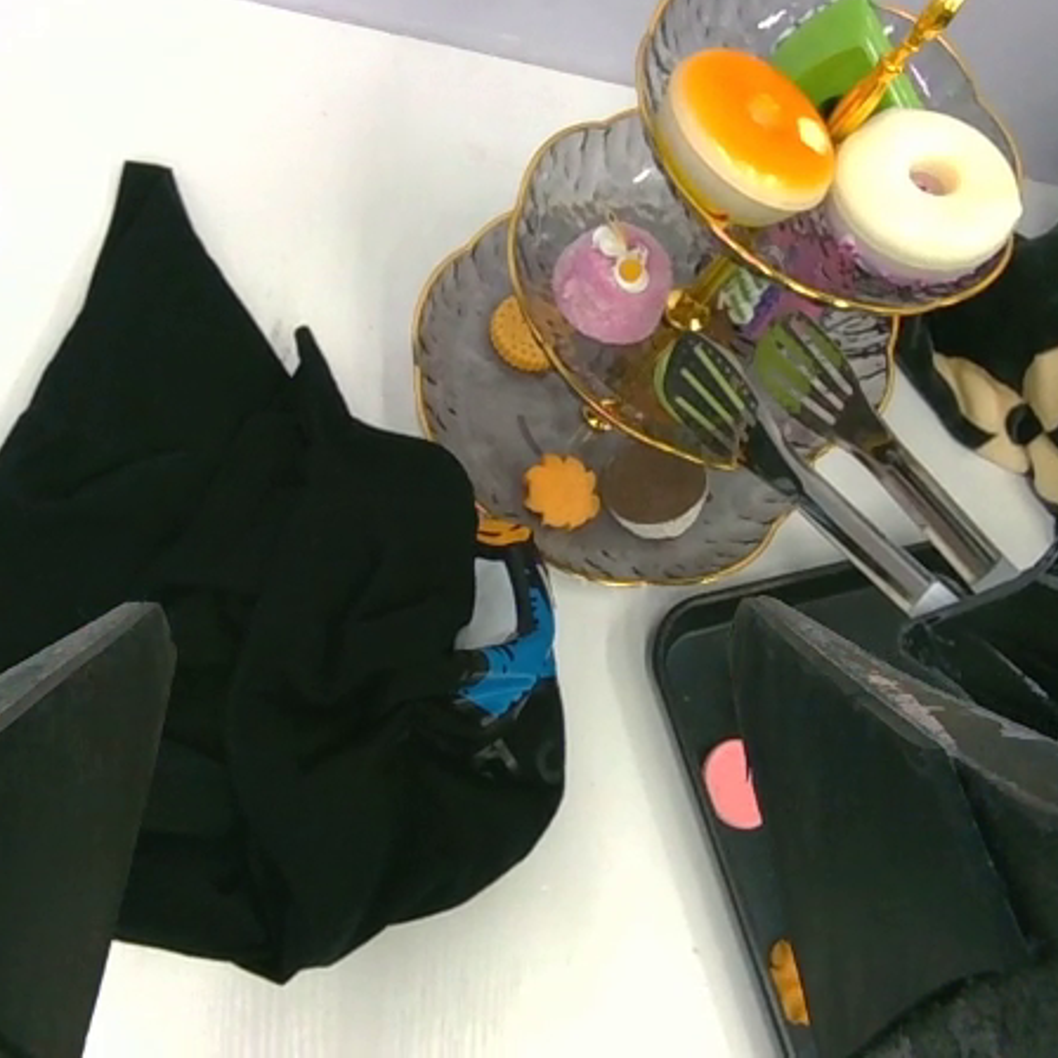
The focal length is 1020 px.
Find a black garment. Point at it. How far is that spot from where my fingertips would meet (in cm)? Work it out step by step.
Where the fingertips would meet: pixel (449, 622), depth ≈ 14.9 cm
Black garment: pixel (225, 560), depth ≈ 44.9 cm
Forward = object depth - fingertip depth = 44.9 - 14.9 = 30.0 cm
Right of the fingertips ≈ -10.2 cm
Down from the fingertips ≈ 1.1 cm
Total distance = √(forward² + right² + down²) = √(30.0² + (-10.2)² + 1.1²) = 31.7 cm
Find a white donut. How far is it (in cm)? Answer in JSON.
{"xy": [924, 192], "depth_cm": 36.2}
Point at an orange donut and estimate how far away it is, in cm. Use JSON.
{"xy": [752, 131], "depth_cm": 34.9}
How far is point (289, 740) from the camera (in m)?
0.403
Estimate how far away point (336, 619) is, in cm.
42.9
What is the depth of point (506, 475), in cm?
55.7
